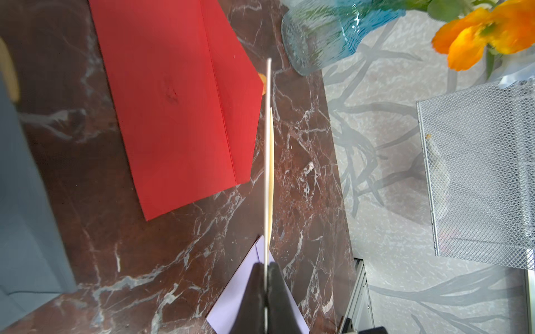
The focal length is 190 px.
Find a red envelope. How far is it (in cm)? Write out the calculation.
Location: (184, 80)
Opposite edges: (116, 110), (257, 75)
Size in the image = √((257 - 116)² + (110 - 75)²) = 145 px
True size ≈ 15.1 cm
Depth = focal length × true size / size in the image = 190 × 15.1 / 145 = 19.8 cm
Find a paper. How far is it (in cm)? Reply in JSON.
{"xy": [223, 312], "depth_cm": 21.0}
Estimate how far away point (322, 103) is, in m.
0.519
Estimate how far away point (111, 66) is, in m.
0.151
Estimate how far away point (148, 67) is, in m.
0.174
